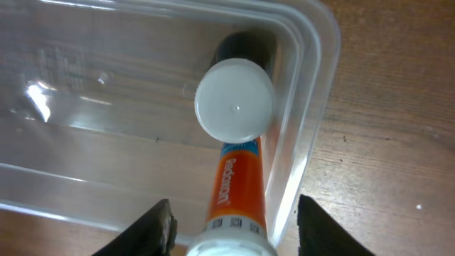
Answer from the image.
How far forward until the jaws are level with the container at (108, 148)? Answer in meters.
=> 0.132 meters from the fingertips.
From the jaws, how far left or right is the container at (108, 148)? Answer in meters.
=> Maybe 0.120 meters to the left.
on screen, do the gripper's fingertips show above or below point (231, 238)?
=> The gripper's fingertips appear above point (231, 238) in the shot.
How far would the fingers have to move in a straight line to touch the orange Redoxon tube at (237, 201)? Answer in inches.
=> 0.5 inches away.
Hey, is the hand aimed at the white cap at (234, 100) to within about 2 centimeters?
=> no
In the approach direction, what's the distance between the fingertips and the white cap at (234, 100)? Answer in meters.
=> About 0.005 meters along the axis.
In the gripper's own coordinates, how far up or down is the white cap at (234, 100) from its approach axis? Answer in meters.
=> Move the gripper 0.046 meters up.
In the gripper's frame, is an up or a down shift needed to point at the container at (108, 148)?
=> Move down.
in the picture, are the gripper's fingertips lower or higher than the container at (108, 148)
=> In the picture, the gripper's fingertips appear lower than the container at (108, 148).
